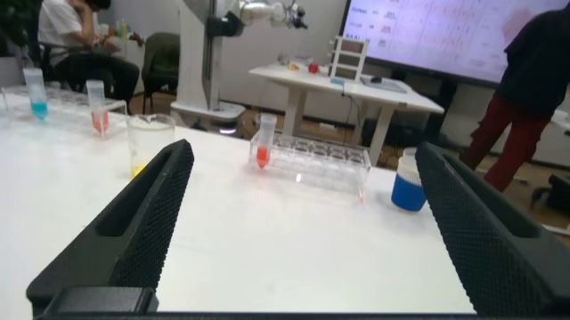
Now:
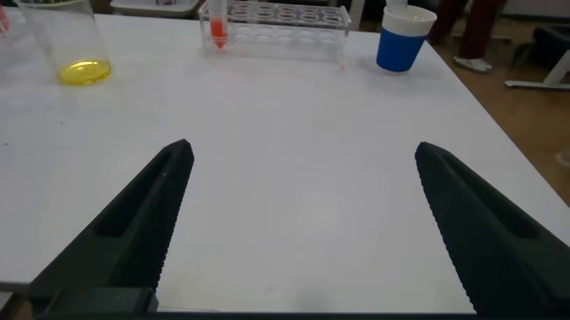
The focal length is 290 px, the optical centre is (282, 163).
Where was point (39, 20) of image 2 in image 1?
[137, 136]
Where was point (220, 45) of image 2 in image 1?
[261, 166]
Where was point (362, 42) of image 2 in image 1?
[381, 178]
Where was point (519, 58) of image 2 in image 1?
[538, 200]
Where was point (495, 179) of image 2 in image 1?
out of view
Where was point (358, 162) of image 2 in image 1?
[367, 292]
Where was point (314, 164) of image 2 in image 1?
[328, 287]
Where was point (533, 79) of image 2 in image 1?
[555, 224]
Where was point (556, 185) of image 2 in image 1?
out of view
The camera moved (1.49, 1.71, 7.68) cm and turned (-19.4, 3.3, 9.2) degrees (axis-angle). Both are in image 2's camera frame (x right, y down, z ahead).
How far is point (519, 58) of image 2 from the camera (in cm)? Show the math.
Match in image 1: (538, 200)
Lens distortion: small
With the camera's turn undone = (538, 200) rotated by (19.4, -3.3, -9.2) degrees = (513, 61)
Parallax in x = 513 - 519 = -6 px, too small to triangulate
Depth by eye ≈ 241.7 cm
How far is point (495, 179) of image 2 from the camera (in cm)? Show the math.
Match in image 1: out of view, so can't triangulate
Depth by eye ≈ 32.1 cm
